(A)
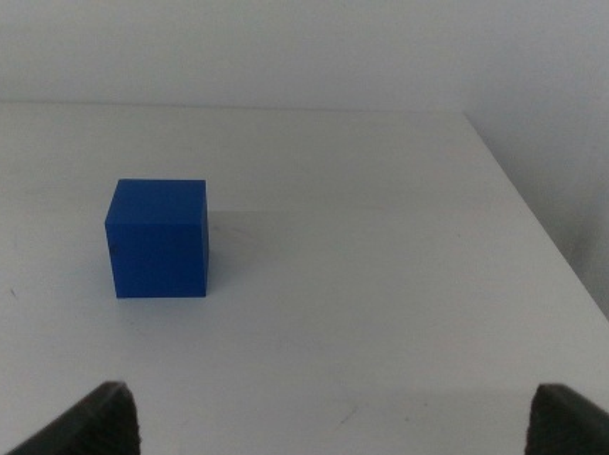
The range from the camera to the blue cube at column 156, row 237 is 36 cm.
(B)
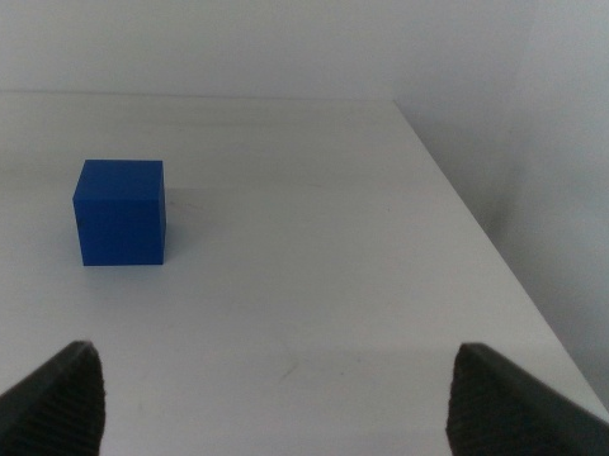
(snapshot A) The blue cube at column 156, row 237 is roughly 5 cm across.
